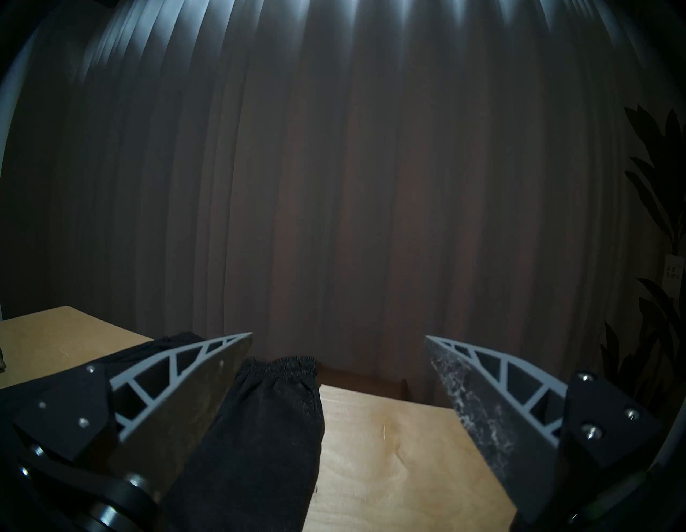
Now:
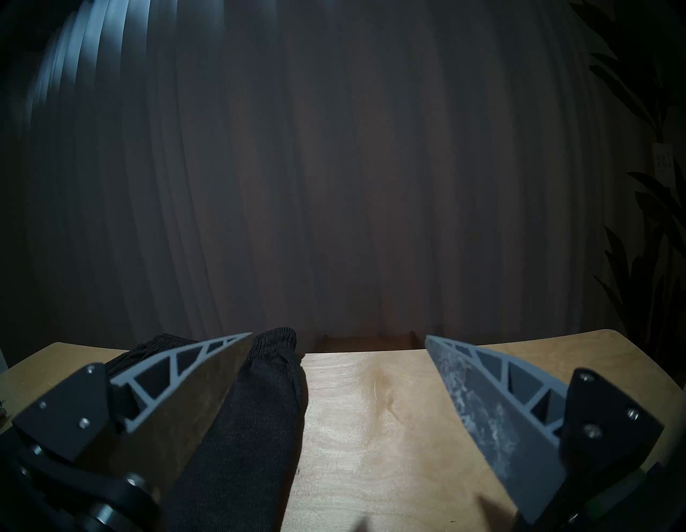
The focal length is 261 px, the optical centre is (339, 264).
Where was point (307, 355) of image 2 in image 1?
[323, 387]
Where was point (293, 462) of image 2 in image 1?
[313, 482]
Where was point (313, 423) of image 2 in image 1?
[328, 450]
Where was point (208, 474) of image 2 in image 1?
[239, 479]
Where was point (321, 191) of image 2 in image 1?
[352, 228]
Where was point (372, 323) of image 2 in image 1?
[368, 363]
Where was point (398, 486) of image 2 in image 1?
[400, 515]
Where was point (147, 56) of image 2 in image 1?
[220, 55]
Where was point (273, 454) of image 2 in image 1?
[298, 472]
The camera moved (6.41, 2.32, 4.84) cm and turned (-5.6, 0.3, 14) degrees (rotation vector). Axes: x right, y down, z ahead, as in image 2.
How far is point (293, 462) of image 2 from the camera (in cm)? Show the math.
In image 1: (313, 482)
Lens distortion: too large to triangulate
Depth by eye ≈ 20.7 cm
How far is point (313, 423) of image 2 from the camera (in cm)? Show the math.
In image 1: (328, 450)
Lens distortion: too large to triangulate
Depth by eye ≈ 25.8 cm
